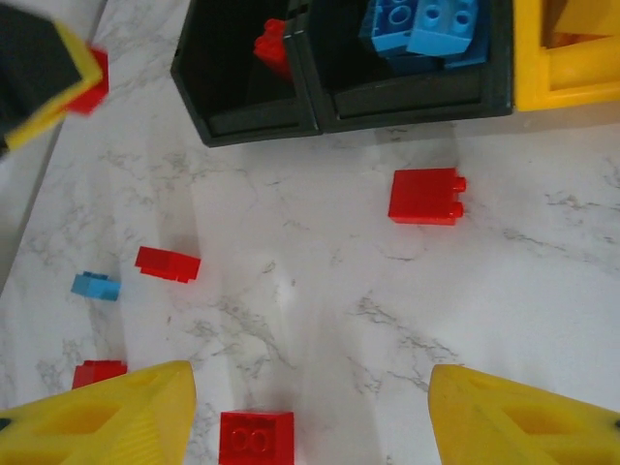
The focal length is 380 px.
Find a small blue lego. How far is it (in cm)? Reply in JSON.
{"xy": [444, 24], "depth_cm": 20.2}
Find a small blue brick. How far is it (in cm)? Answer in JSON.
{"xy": [477, 53], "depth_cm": 21.1}
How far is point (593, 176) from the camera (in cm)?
20.0
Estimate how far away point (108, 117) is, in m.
0.508
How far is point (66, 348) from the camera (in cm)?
41.6
